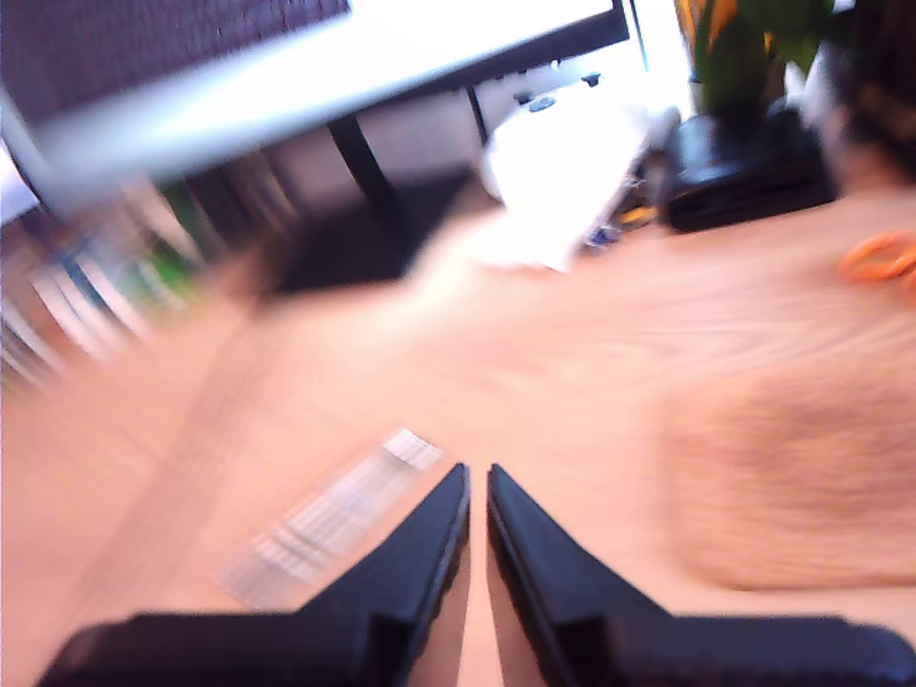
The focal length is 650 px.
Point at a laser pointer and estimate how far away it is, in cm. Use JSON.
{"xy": [341, 517], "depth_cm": 32.5}
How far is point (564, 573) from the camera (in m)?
0.087
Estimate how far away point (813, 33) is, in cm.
35.4
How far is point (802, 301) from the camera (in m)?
0.309
